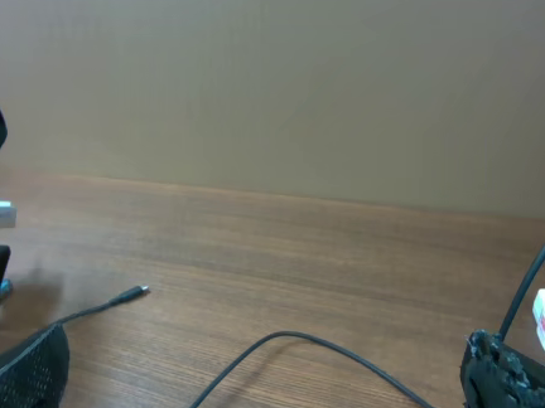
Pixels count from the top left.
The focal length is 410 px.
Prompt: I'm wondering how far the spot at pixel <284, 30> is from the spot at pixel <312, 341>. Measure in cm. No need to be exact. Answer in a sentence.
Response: In the real scene, the spot at pixel <312, 341> and the spot at pixel <284, 30> are separated by 42 cm, point to point.

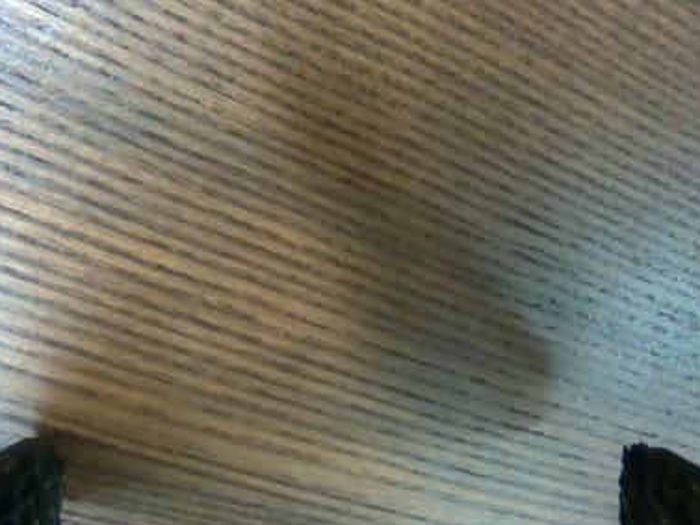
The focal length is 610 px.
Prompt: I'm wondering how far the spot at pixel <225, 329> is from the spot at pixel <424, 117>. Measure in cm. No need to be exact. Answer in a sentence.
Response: In the real scene, the spot at pixel <424, 117> and the spot at pixel <225, 329> are separated by 5 cm, point to point.

